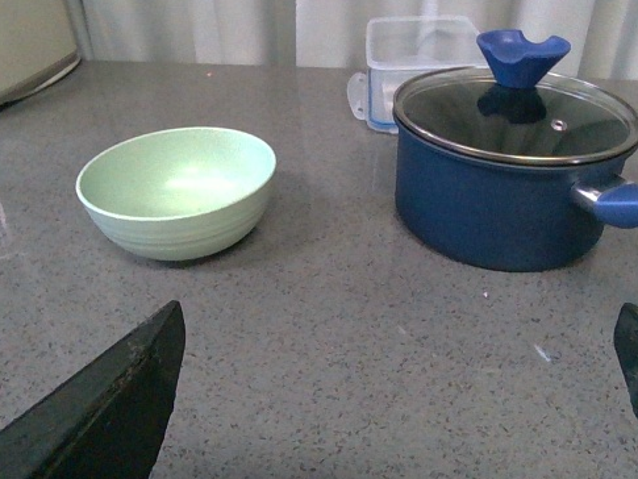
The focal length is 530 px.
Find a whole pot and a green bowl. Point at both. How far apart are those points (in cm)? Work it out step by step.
Whole pot: pixel (511, 159), depth ~ 30.3 cm
Green bowl: pixel (178, 192), depth ~ 41.7 cm
Gap in the image plane ~ 23.0 cm
Depth gap = 41.7 - 30.3 = 11.4 cm
Straight-line distance = sqrt(gap in the image plane**2 + depth gap**2) = sqrt(23.0**2 + 11.4**2) = 25.7 cm
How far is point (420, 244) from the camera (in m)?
0.379
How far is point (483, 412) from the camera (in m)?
0.259
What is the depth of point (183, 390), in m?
0.269
